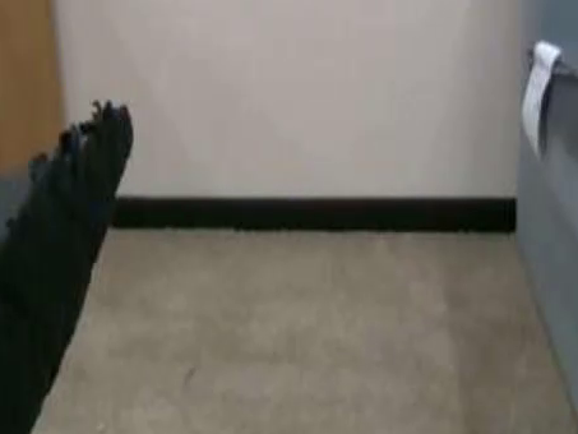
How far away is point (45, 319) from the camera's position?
0.305 ft

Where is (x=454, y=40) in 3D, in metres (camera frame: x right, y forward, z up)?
(0.286, 1.038, 0.228)

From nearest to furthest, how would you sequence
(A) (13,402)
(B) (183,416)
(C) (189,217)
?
(A) (13,402)
(B) (183,416)
(C) (189,217)

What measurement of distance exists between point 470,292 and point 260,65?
1.515ft

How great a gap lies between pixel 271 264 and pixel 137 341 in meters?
0.253

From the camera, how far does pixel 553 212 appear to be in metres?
0.687

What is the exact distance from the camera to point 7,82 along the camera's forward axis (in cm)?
100.0

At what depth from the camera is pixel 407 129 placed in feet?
3.565

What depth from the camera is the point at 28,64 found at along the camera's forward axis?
1.056m

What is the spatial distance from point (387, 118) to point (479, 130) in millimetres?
162

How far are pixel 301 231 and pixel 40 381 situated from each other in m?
1.062

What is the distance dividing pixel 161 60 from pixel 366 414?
628 mm

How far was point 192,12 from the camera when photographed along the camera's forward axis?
1098mm

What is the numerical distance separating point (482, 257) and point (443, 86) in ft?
0.753

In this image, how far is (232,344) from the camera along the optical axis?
88.0 cm

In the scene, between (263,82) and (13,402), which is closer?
(13,402)

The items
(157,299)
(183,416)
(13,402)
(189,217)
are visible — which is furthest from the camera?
(189,217)

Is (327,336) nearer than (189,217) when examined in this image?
Yes

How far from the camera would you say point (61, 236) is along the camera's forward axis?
98mm

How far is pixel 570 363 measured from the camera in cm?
61.8

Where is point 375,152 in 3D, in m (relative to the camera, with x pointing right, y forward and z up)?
(0.157, 1.105, 0.087)

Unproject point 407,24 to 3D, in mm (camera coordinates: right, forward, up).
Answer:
(206, 1045, 248)

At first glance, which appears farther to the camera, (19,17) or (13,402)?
(19,17)
